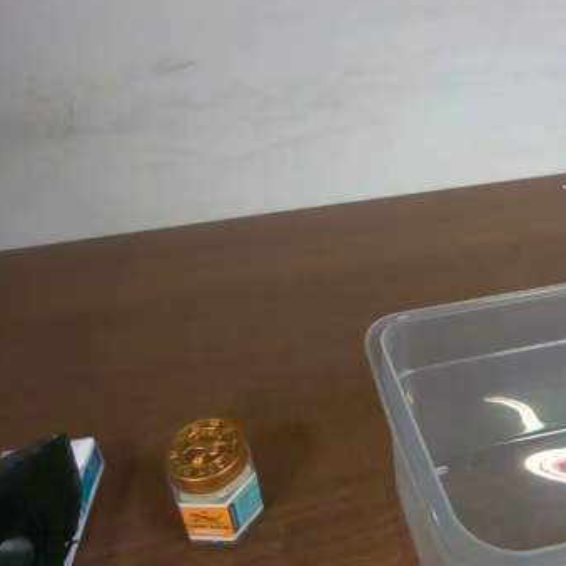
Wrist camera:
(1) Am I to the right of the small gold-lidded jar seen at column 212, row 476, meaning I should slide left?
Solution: yes
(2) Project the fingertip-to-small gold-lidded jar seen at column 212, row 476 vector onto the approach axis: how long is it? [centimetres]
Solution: 10.7 centimetres
